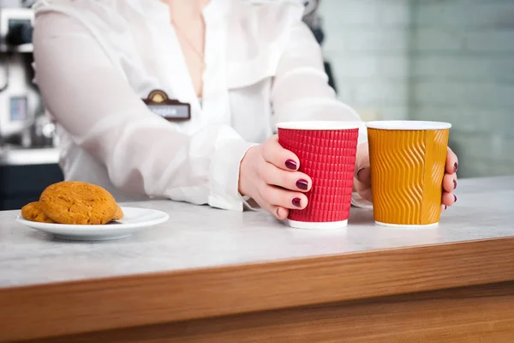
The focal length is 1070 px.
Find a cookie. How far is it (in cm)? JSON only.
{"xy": [78, 203], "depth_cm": 103.4}
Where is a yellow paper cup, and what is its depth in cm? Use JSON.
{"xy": [407, 171], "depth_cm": 108.9}
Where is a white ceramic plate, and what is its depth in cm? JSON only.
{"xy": [105, 230], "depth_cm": 101.0}
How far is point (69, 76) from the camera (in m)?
1.508
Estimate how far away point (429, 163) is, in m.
1.089
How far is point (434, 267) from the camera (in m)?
0.992
